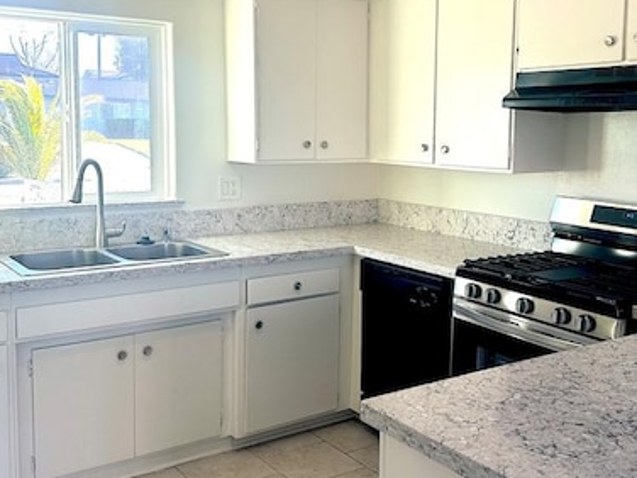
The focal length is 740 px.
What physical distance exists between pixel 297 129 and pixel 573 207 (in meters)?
1.34

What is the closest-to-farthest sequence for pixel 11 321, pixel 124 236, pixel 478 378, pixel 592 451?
pixel 592 451 → pixel 478 378 → pixel 11 321 → pixel 124 236

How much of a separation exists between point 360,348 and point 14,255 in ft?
5.07

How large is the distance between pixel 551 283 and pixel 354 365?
4.34ft

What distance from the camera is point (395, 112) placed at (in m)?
3.58

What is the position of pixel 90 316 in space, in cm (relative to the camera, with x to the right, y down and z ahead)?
(-85, 29, 290)

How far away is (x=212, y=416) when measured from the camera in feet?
10.8

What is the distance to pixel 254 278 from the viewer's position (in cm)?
324

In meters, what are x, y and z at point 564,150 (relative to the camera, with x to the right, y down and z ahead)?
(1.06, -0.38, 3.10)

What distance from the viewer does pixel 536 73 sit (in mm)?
2801

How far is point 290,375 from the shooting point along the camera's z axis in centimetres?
342

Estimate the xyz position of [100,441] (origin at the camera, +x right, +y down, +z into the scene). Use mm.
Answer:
(-839, 782, 3031)

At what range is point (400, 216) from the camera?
4.03 metres

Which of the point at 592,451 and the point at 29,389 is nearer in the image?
the point at 592,451

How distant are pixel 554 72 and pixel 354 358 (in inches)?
63.8

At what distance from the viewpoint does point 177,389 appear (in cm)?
318

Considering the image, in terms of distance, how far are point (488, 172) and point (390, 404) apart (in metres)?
1.93

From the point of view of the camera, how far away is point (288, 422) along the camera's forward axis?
3.47m

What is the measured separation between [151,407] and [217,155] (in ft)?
4.09

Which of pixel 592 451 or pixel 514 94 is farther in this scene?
pixel 514 94

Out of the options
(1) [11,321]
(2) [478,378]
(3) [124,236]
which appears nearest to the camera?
(2) [478,378]

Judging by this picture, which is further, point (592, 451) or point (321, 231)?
point (321, 231)

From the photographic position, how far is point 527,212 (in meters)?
3.30
